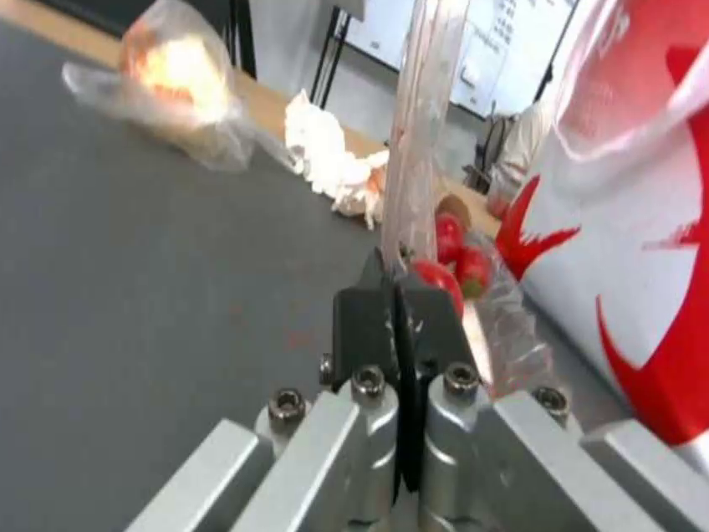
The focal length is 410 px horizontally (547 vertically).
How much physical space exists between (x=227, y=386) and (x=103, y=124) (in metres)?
0.192

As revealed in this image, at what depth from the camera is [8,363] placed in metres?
0.122

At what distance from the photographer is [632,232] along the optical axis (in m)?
0.304

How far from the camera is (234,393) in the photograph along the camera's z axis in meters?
0.154

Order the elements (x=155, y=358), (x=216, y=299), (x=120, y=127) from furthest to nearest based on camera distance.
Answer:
(x=120, y=127) > (x=216, y=299) > (x=155, y=358)

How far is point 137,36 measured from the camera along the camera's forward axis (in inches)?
10.89

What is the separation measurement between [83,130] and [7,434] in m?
0.186

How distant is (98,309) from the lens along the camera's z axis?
153mm

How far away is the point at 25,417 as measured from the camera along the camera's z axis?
113 mm

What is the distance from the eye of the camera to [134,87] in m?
0.260

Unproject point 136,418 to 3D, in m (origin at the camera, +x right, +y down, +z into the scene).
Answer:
(-0.070, 0.037, 0.128)

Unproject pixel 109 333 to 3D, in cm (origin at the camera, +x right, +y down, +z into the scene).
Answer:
(-9.1, 1.9, 14.7)

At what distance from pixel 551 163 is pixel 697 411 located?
0.199 meters

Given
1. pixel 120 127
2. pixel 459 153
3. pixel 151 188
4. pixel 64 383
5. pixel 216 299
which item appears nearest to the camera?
pixel 64 383

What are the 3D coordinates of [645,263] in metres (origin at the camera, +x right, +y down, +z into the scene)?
(0.211, -0.002, 0.294)

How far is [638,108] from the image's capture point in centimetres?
30.3

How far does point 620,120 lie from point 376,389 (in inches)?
12.55

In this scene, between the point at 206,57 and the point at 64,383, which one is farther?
the point at 206,57

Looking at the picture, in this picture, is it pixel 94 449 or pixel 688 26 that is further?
pixel 688 26

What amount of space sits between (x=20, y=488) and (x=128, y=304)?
0.229ft

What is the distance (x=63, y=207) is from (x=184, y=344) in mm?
85

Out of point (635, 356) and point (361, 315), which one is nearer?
point (361, 315)

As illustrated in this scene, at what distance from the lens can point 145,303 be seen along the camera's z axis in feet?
0.545
